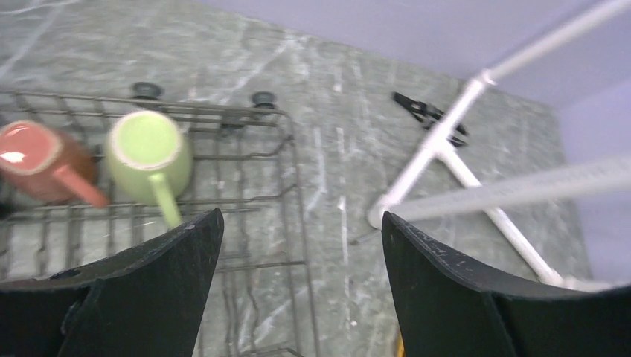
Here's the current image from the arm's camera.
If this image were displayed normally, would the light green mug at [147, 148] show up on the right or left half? left
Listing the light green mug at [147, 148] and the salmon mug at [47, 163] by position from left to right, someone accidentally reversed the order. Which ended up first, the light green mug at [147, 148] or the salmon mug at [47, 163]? the light green mug
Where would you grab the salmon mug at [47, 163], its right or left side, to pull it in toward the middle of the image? right
